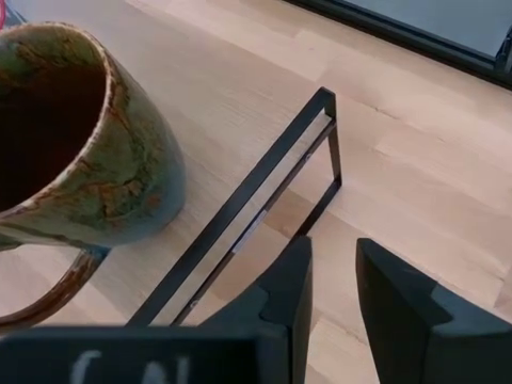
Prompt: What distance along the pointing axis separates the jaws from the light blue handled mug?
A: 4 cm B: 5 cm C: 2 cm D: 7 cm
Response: A: 4 cm

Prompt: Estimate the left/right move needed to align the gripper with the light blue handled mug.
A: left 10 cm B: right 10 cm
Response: A: left 10 cm

